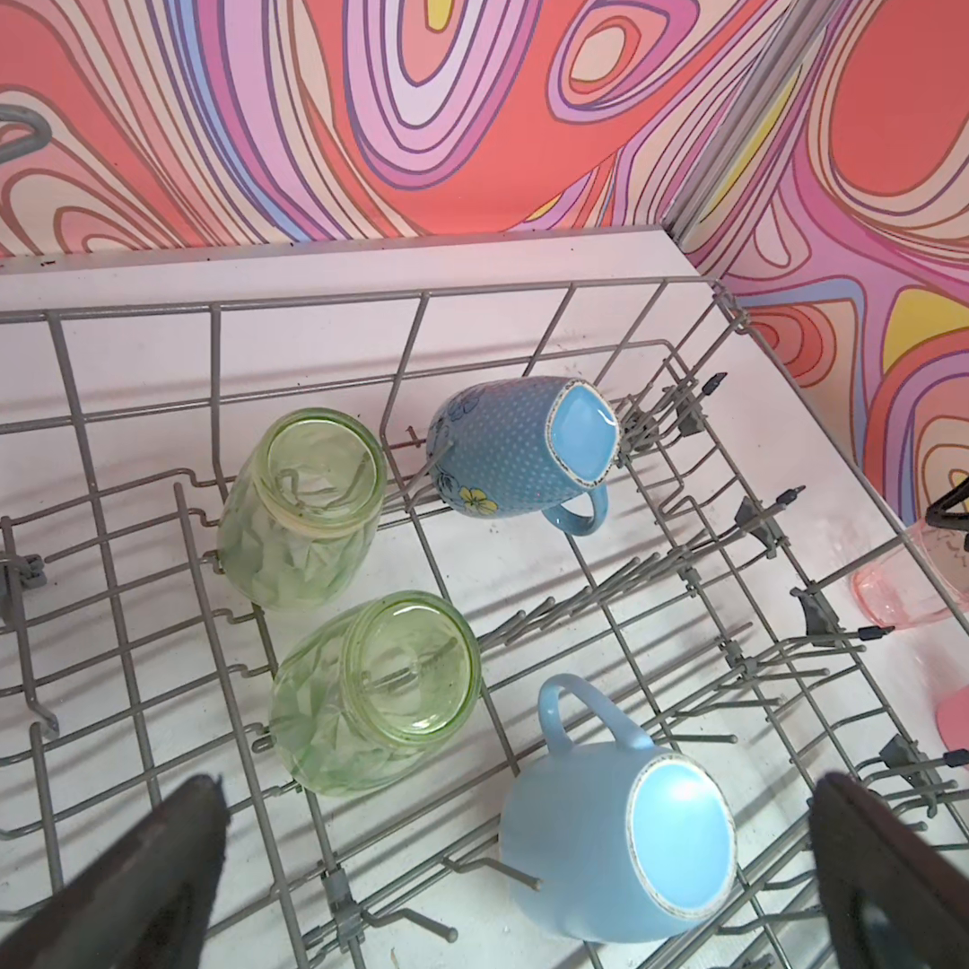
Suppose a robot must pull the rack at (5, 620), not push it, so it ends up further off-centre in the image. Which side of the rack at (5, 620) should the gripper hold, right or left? Left.
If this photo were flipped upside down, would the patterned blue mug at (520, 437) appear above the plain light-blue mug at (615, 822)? No.
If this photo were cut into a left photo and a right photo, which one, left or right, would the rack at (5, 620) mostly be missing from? Right.
